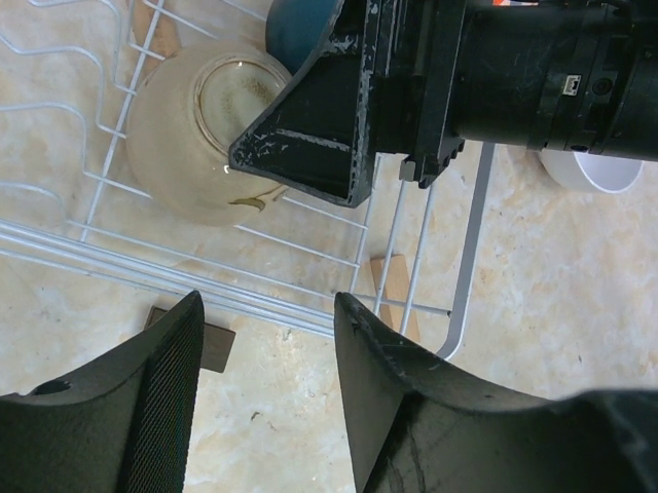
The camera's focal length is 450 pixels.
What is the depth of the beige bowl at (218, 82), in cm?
25.4
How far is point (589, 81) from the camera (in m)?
0.159
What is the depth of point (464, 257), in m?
0.269
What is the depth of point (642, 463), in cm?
3.2
